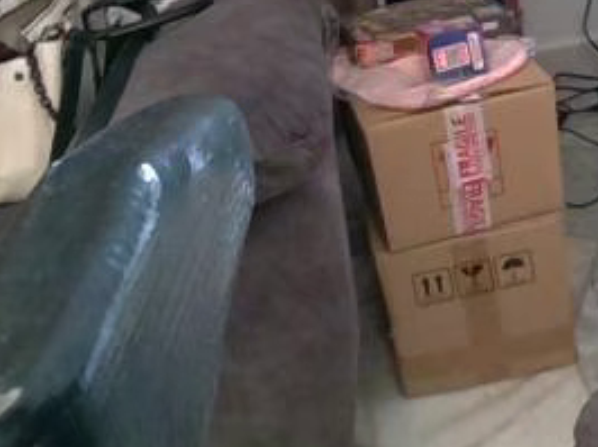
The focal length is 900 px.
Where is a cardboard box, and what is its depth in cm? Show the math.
Position in the image: (482, 311)
Endpoints: (390, 311), (569, 292)
Size in the image = √((569 − 390)² + (311 − 292)²) = 180 px
Real size ≈ 23.4 cm
Distance from the camera = focal length × real size ÷ size in the image = 900 × 23.4 ÷ 180 = 117.0 cm
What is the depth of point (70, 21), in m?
1.000
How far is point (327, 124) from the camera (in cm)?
84.8
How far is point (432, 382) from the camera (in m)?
1.191
